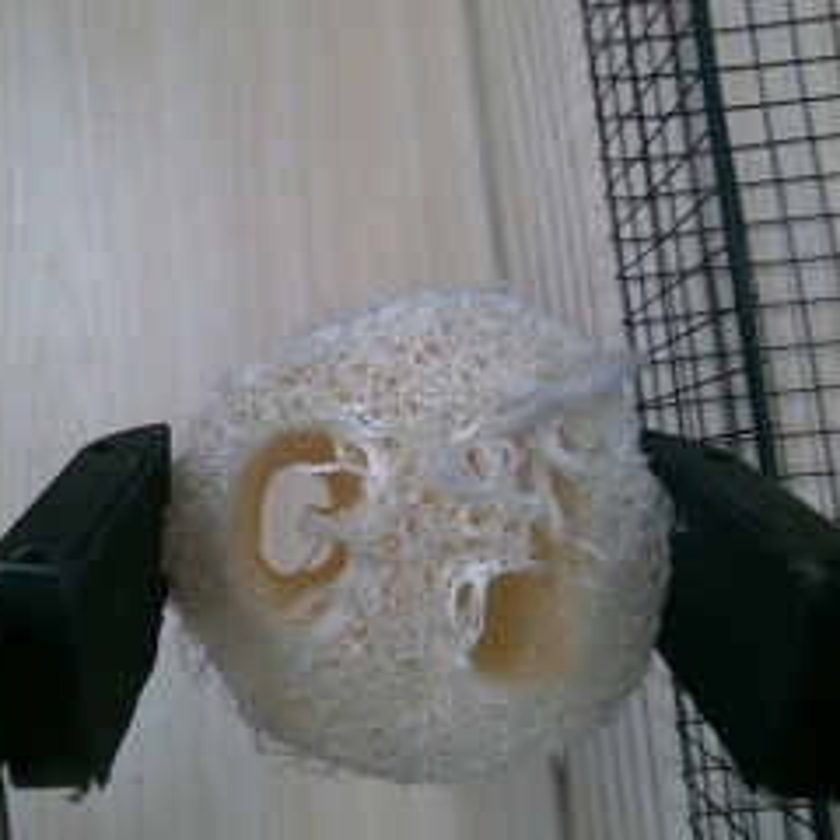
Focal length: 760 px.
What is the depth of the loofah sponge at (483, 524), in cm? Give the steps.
Real size ≈ 5.8 cm
Edges: (175, 600), (657, 482)
Apparent size = √((657 − 175)² + (600 − 482)²) = 496 px
Distance from the camera = focal length × real size ÷ apparent size = 760 × 5.8 ÷ 496 = 8.9 cm
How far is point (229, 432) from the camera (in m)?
0.088
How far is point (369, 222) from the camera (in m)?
0.240
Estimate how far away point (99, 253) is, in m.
0.244
